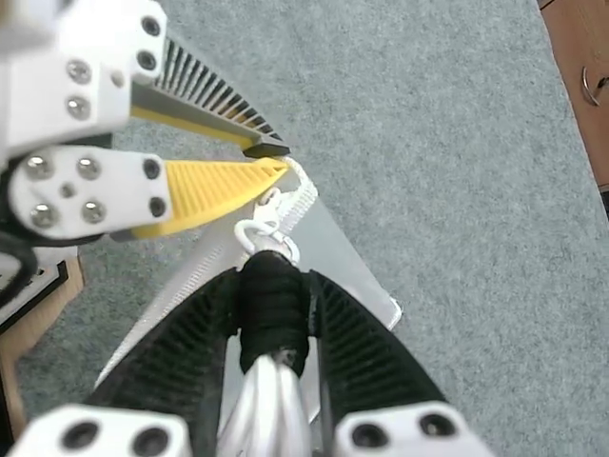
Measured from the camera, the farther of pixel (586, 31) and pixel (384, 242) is pixel (586, 31).
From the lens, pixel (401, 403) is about 8.4 cm away.
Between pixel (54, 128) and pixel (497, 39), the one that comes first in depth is pixel (54, 128).
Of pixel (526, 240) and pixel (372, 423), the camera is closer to pixel (372, 423).
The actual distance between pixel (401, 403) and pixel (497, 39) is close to 46.6 cm.
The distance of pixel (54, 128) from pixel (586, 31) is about 132.5 cm.
